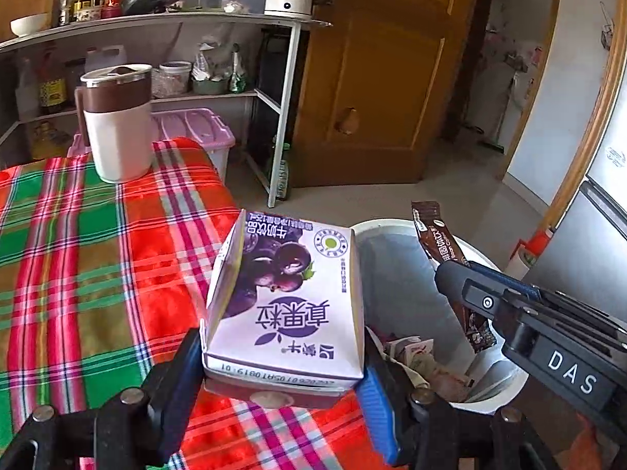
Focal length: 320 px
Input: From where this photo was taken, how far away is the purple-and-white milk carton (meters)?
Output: approx. 0.104 m
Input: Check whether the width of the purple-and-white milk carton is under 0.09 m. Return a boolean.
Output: true
